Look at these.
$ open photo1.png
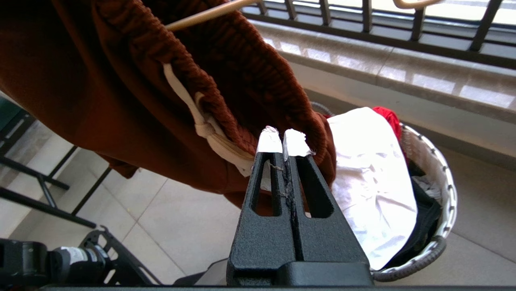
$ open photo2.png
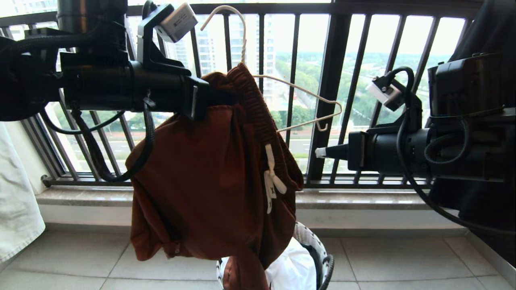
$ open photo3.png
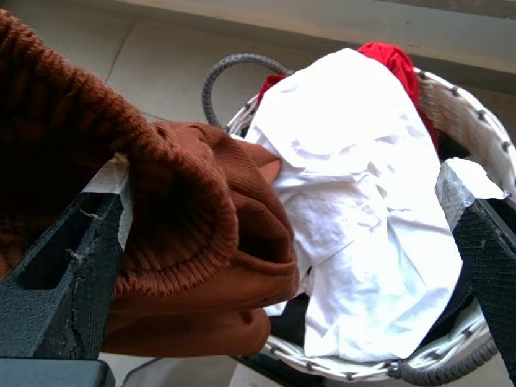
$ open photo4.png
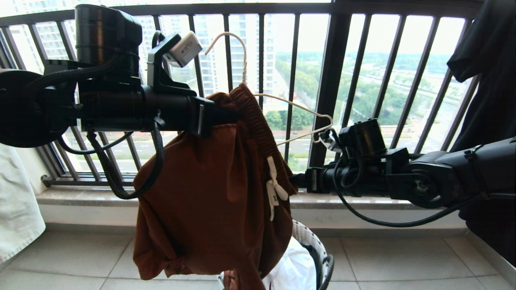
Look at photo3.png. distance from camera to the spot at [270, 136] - 17.5 in
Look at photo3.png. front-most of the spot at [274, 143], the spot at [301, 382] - the spot at [274, 143]
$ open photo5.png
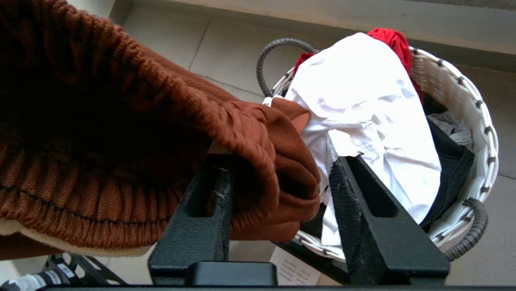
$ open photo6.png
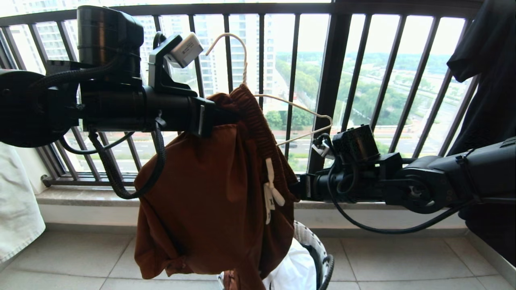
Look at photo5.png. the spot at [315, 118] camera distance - 16.0 in
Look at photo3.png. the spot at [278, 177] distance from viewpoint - 16.8 in
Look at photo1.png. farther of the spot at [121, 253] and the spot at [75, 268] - the spot at [121, 253]
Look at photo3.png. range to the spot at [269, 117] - 17.8 in
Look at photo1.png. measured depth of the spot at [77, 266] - 19.5 in
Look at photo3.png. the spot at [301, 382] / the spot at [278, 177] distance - 10.9 in
